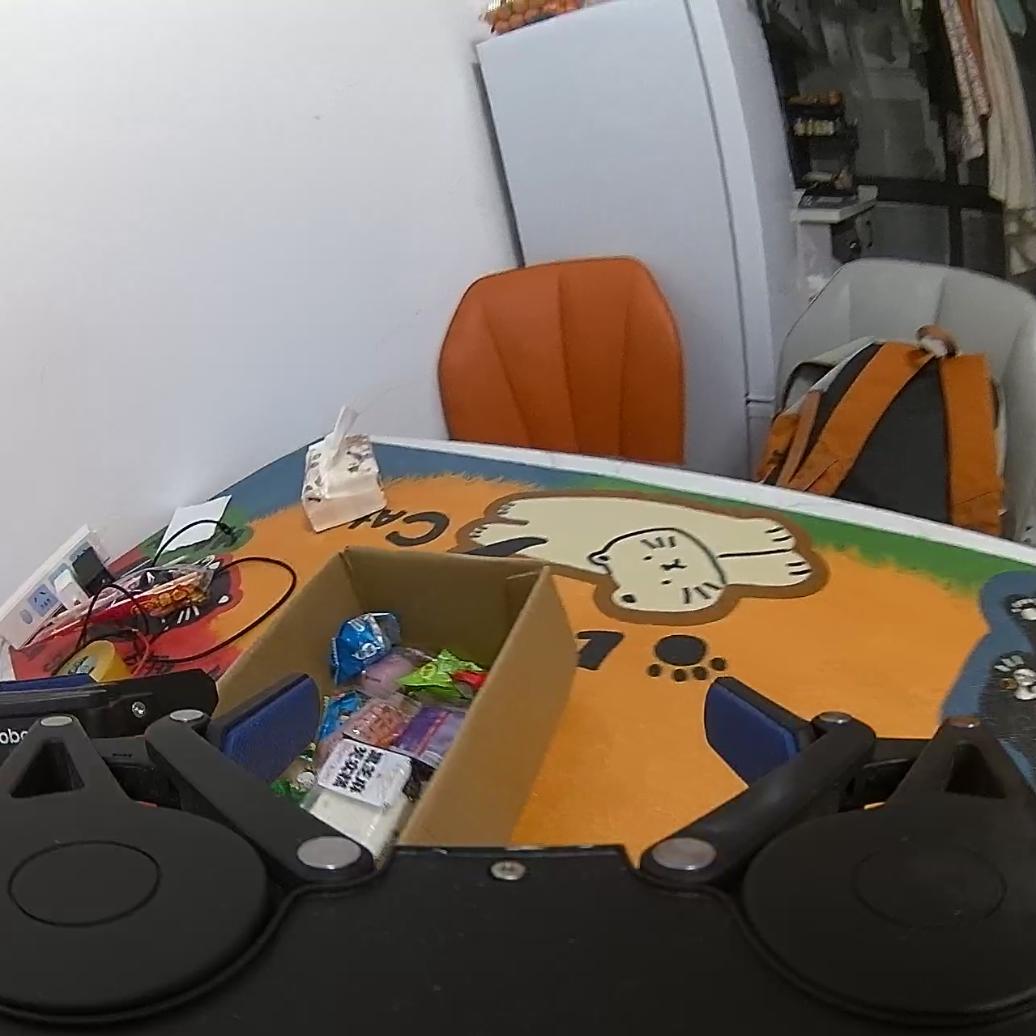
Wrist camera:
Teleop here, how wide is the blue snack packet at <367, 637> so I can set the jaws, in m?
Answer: 0.033
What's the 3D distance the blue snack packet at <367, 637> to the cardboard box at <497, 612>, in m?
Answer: 0.090
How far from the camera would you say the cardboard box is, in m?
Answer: 0.378
